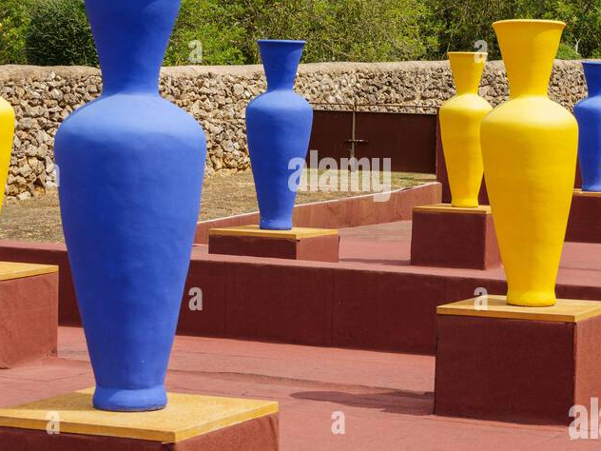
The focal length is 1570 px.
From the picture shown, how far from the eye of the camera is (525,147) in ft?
22.5

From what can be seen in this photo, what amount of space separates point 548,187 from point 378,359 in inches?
86.7

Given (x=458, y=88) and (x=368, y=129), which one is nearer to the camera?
(x=458, y=88)

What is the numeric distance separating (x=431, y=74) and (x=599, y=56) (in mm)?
10364

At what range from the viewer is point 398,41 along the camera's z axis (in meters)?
27.5

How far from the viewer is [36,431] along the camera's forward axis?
14.1 ft

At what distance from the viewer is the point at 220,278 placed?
9469 mm

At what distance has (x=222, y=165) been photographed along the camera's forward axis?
19450 mm

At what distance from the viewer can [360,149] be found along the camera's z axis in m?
20.4

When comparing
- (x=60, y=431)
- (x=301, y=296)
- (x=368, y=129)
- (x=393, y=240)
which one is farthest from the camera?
(x=368, y=129)

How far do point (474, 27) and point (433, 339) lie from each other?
25.1 metres

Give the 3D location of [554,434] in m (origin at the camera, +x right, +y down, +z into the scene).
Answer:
(1.09, 0.90, 6.70)

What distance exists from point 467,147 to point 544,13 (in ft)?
69.0

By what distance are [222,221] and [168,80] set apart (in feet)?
17.0

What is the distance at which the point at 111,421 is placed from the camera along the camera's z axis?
13.9 ft

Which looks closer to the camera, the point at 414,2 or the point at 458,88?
the point at 458,88

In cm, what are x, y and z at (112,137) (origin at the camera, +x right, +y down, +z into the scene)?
(-51, -24, 428)

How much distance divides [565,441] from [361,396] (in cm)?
131

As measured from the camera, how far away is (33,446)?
4279 mm

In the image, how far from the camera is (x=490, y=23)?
3290 centimetres

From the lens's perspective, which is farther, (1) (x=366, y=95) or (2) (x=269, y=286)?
(1) (x=366, y=95)

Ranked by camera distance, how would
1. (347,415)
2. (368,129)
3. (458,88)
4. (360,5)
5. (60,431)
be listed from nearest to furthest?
1. (60,431)
2. (347,415)
3. (458,88)
4. (368,129)
5. (360,5)

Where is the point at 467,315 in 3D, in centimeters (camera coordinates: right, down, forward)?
(76, 41, 707)
